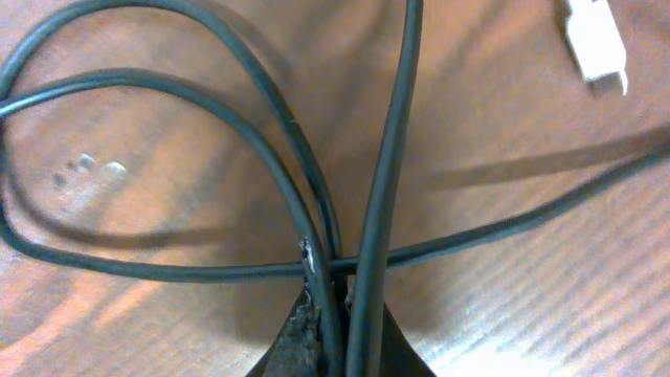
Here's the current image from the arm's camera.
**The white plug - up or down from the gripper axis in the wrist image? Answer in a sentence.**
Go up.

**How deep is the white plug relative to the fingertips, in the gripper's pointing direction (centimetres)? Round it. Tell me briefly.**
4 centimetres along the approach axis.

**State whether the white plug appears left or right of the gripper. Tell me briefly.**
Confirmed: right.

